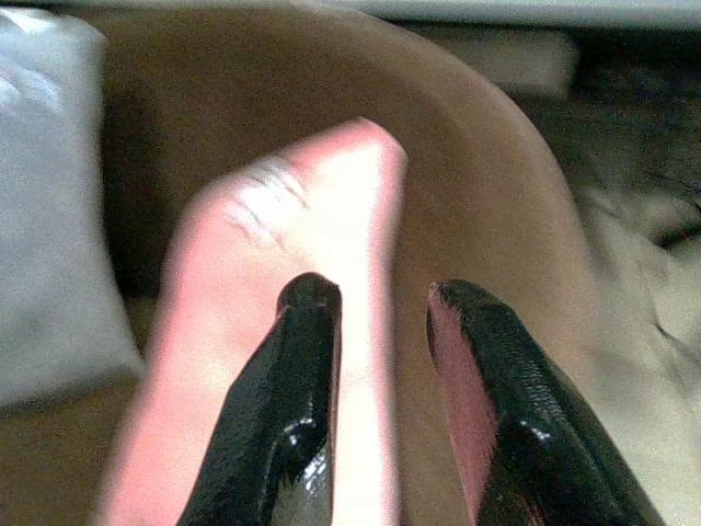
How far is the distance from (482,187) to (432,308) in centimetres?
27.6

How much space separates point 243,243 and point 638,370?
0.943 m

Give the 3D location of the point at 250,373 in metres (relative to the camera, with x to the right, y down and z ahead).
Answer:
(-0.016, 0.017, 0.068)

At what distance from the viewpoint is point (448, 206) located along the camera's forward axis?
0.362 metres

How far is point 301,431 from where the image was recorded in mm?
58

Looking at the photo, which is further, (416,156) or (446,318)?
(416,156)

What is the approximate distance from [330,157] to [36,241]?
32.0cm

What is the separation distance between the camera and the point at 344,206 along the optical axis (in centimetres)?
35.9

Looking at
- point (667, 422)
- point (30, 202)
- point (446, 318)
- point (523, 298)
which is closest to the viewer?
point (446, 318)

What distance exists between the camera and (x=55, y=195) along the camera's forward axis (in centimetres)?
45.6

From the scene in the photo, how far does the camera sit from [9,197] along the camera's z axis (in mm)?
429

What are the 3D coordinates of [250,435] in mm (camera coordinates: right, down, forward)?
(-13, 23, 58)

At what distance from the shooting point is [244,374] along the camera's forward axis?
0.069 metres

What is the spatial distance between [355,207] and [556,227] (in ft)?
0.506

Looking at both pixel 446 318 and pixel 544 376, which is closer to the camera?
pixel 544 376

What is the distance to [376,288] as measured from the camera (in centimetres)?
35.1

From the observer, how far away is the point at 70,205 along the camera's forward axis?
0.472 m

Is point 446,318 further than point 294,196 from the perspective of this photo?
No

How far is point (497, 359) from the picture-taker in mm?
67

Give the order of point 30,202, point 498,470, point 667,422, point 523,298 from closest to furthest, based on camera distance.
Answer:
point 498,470 → point 523,298 → point 30,202 → point 667,422

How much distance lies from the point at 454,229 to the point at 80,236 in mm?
407

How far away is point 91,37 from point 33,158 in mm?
147

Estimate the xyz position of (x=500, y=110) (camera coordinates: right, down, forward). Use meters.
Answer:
(0.131, -0.133, 0.393)
